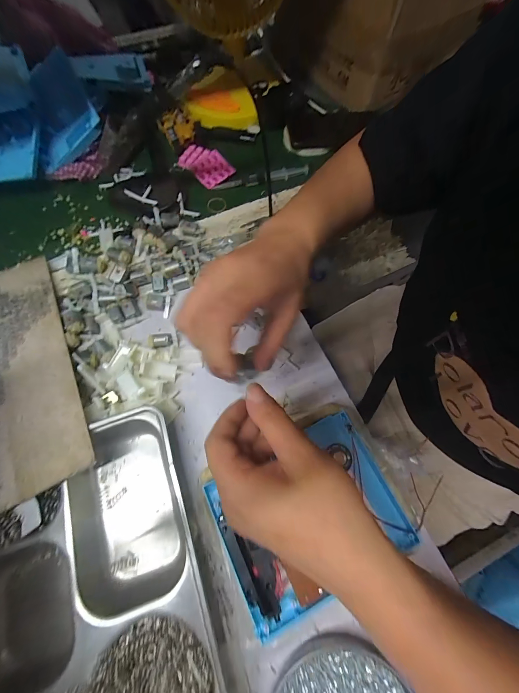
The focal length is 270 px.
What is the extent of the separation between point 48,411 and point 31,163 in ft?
1.26

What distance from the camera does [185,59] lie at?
0.63m

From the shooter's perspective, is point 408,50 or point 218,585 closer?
point 218,585

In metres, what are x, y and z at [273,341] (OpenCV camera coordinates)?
(0.011, -0.004, 0.213)

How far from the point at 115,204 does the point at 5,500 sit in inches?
15.94

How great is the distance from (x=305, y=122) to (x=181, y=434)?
1.864 ft

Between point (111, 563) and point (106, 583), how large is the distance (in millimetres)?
15

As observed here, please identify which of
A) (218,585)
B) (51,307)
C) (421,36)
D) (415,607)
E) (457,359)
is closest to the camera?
(415,607)

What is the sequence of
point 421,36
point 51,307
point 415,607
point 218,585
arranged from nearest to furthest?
point 415,607 → point 218,585 → point 51,307 → point 421,36

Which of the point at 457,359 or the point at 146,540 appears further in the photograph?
the point at 146,540

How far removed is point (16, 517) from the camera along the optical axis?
0.866ft

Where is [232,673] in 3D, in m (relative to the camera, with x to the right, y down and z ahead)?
(-0.025, 0.299, 0.250)

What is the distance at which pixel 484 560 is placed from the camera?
1.617ft

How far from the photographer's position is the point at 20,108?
427 millimetres

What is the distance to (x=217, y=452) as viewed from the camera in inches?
6.99

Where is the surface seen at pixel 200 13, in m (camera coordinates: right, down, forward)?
(-0.094, -0.529, 0.436)

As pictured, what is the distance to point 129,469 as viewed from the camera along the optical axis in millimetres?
304

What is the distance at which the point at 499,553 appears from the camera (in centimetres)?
49.6

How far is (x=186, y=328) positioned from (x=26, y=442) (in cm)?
22.9

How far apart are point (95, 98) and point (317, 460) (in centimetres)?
72.9

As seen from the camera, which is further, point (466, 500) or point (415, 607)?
point (466, 500)

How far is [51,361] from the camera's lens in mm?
307

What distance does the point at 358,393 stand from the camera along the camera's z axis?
40.4 centimetres
